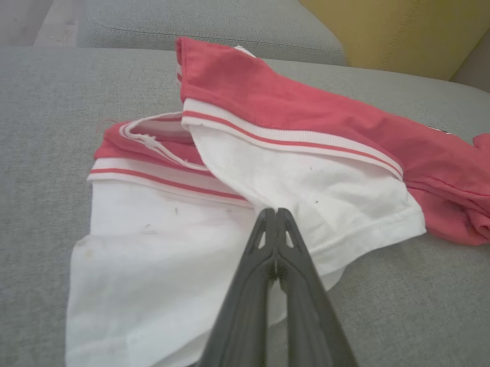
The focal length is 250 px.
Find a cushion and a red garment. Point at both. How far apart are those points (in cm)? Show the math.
Cushion: pixel (272, 27), depth ~ 51.2 cm
Red garment: pixel (486, 189), depth ~ 17.9 cm
Difference in the image plane ~ 38.0 cm
Depth difference = 51.2 - 17.9 = 33.3 cm
Distance = sqrt(difference in the image plane**2 + depth difference**2) = sqrt(38.0**2 + 33.3**2) = 50.5 cm
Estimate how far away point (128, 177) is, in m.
0.148
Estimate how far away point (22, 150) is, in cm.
15.2
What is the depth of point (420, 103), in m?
0.342
